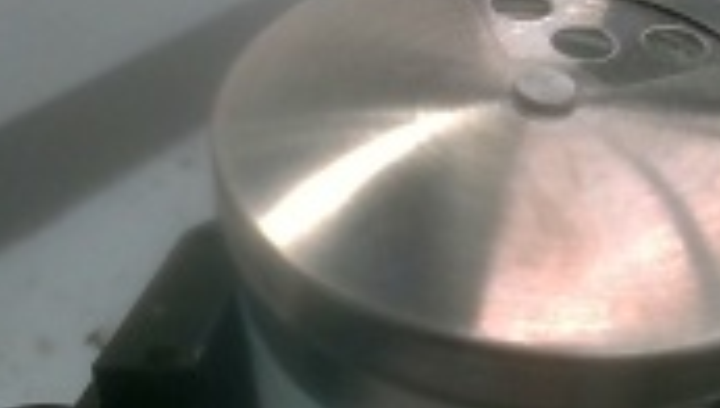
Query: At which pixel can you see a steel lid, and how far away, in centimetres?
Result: 543,172, 5.7 centimetres
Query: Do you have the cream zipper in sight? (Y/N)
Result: N.
